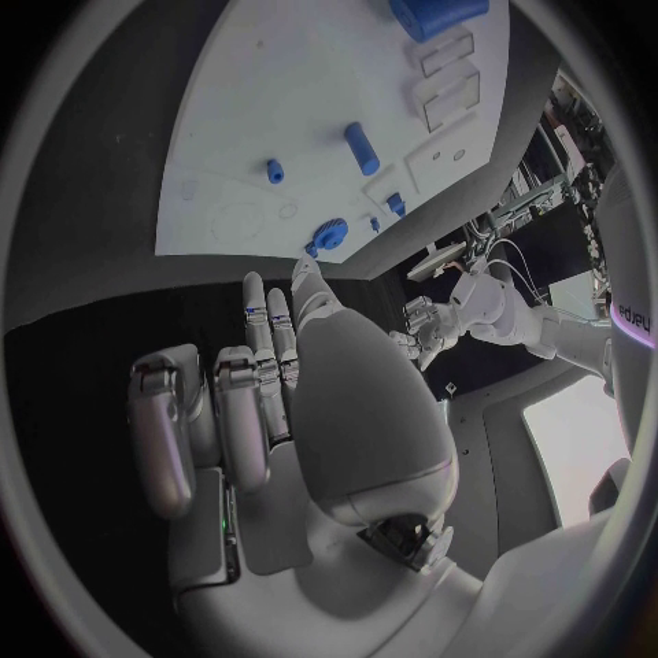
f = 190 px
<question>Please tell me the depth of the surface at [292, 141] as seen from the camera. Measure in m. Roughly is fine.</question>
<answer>0.12 m</answer>
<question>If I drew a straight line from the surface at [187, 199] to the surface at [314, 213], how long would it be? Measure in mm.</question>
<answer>154 mm</answer>
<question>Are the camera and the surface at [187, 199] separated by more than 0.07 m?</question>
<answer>yes</answer>
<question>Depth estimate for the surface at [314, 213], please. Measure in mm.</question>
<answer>227 mm</answer>
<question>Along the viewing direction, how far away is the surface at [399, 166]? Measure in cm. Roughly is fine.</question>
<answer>20 cm</answer>
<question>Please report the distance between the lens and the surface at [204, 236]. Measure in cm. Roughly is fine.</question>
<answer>17 cm</answer>
